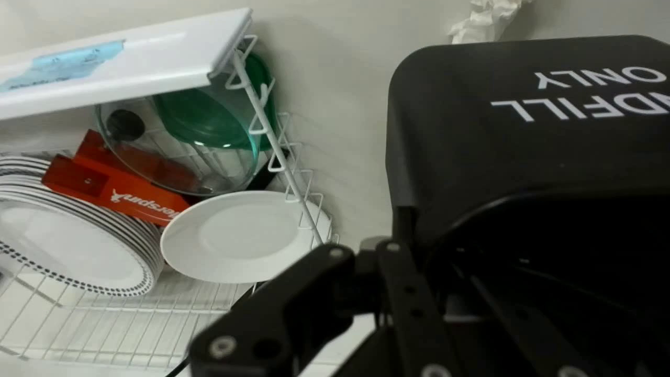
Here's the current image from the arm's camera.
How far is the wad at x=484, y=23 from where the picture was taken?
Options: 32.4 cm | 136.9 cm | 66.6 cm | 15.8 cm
32.4 cm
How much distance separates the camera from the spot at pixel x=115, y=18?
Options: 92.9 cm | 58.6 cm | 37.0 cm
37.0 cm
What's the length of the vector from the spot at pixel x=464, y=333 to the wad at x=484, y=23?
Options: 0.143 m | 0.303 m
0.303 m
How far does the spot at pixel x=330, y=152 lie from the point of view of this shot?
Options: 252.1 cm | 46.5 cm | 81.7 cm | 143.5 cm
46.5 cm
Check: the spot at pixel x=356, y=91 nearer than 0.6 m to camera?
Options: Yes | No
Yes
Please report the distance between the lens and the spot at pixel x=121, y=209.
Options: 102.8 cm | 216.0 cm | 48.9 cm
48.9 cm
